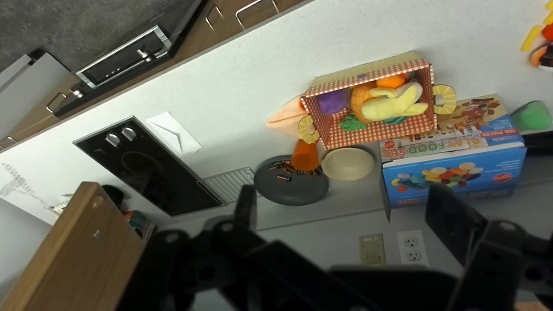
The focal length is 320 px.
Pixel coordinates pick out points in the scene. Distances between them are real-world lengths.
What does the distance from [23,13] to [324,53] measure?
6.138 feet

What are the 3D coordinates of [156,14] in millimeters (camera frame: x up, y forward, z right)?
(734, 1643, -627)

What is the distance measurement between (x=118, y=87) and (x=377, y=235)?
92.7 centimetres

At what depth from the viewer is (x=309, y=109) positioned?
0.759 m

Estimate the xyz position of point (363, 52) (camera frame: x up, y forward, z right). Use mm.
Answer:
(239, 732, 199)

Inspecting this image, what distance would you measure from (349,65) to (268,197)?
1.777ft

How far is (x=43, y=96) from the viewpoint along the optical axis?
179.7cm

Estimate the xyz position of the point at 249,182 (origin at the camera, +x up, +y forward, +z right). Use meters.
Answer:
(-0.096, 1.130, -0.101)

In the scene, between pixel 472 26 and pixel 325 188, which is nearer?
pixel 472 26

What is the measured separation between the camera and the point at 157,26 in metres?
1.063

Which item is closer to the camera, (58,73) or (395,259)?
(395,259)

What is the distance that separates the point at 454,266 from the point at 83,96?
130.2cm

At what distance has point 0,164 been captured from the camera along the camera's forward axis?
4.171 feet

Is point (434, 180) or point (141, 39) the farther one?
point (141, 39)

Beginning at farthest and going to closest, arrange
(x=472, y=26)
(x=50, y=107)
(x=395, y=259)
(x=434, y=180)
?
(x=50, y=107), (x=395, y=259), (x=434, y=180), (x=472, y=26)

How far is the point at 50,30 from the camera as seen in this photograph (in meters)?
1.788

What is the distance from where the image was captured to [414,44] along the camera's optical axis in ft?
2.309

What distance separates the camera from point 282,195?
3.588ft

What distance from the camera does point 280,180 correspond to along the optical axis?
3.542 ft

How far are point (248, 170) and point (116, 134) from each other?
43.9cm

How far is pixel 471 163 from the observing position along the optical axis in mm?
695

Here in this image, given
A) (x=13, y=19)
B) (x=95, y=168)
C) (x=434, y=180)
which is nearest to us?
(x=434, y=180)

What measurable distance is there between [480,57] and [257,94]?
0.528 m
